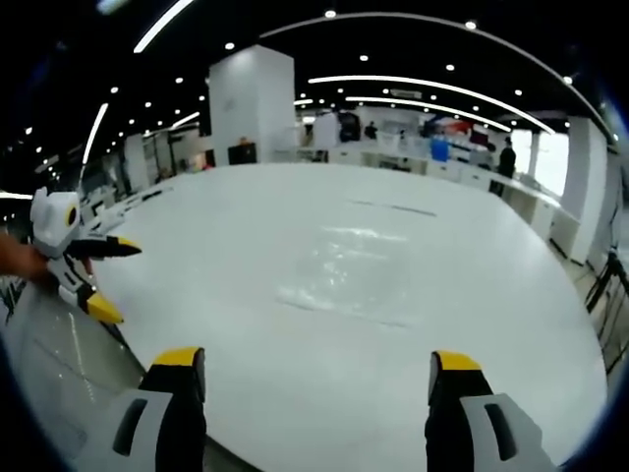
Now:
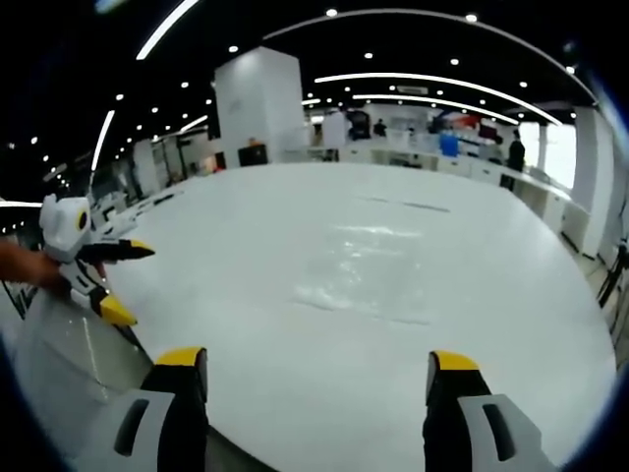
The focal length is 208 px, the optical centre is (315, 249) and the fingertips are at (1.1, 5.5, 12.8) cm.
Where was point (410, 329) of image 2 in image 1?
[394, 332]
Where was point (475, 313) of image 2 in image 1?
[461, 316]
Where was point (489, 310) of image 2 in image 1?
[476, 313]
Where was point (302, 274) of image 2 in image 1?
[286, 275]
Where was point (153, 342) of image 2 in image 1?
[139, 341]
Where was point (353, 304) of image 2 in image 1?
[336, 305]
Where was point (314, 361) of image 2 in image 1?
[297, 362]
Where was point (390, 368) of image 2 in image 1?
[375, 370]
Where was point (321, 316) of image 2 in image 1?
[306, 317]
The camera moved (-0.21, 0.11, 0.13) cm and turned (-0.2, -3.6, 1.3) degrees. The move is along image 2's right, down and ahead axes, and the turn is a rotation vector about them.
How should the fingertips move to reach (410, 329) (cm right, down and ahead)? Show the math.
In image 1: (394, 332)
Lens distortion: too large to triangulate
Depth ≈ 19.4 cm
Right of the camera ≈ 10.1 cm
Down from the camera ≈ 8.6 cm
Offset = (right, down, depth) − fingertips = (10.1, 8.6, 19.4) − (1.1, 5.5, 12.8) = (9.0, 3.1, 6.6) cm
Would closing now pinch that exact spot? no
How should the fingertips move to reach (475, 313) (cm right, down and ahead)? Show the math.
In image 1: (461, 316)
Lens distortion: too large to triangulate
Depth ≈ 19.4 cm
Right of the camera ≈ 19.9 cm
Down from the camera ≈ 8.0 cm
Offset = (right, down, depth) − fingertips = (19.9, 8.0, 19.4) − (1.1, 5.5, 12.8) = (18.8, 2.5, 6.6) cm
Would closing now pinch that exact spot? no
